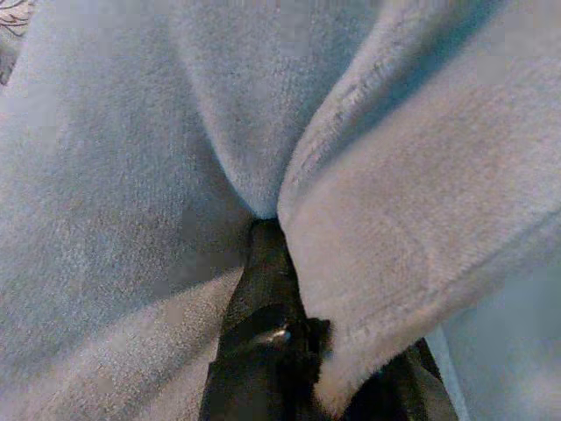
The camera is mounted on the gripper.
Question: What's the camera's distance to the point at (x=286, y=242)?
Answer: 7.2 cm

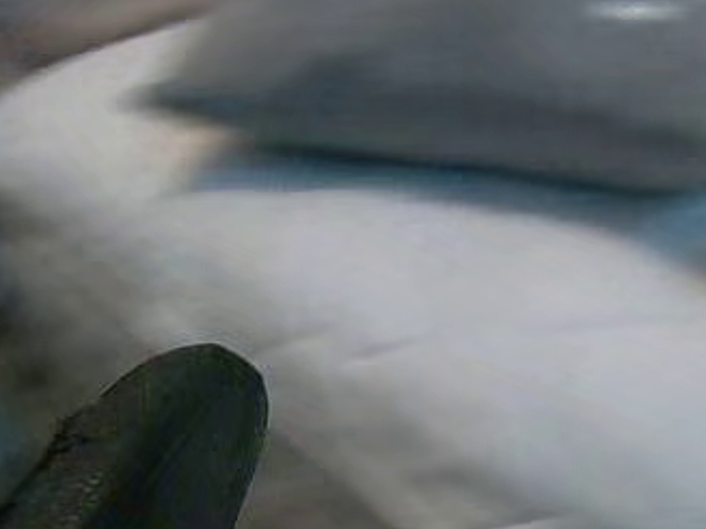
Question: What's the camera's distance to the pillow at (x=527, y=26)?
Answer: 48.9 cm

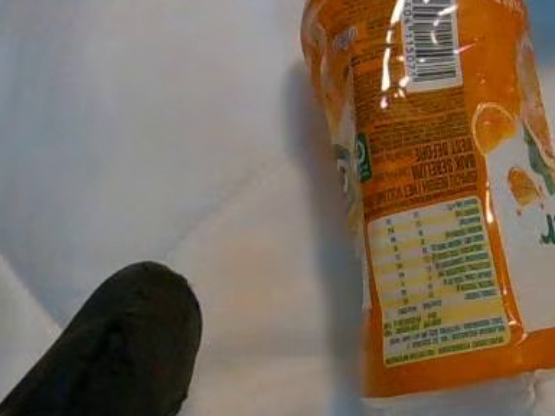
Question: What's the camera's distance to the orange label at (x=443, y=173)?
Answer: 11.2 cm

